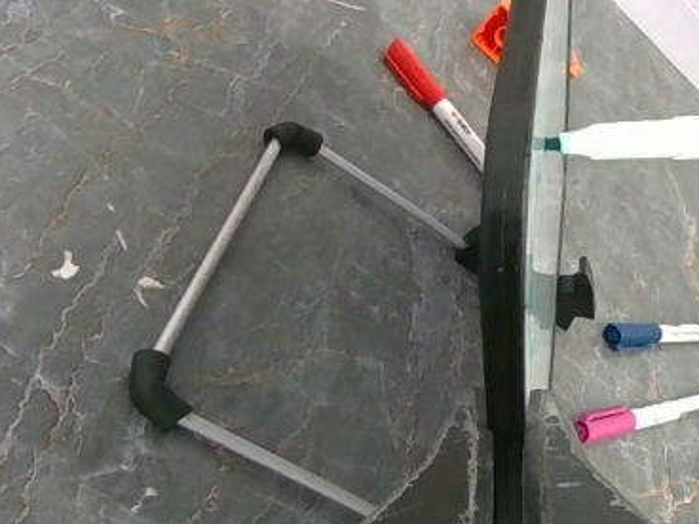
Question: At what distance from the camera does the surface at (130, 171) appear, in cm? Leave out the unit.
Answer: 31.1

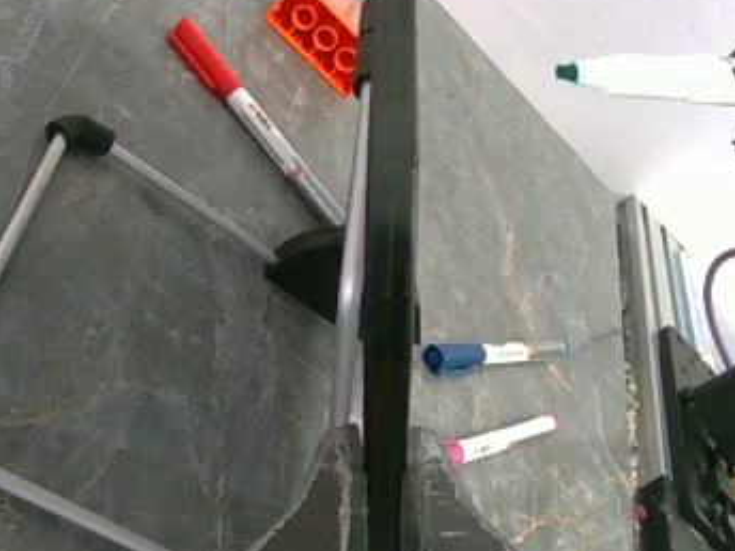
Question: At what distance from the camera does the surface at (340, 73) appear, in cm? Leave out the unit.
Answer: 52.8

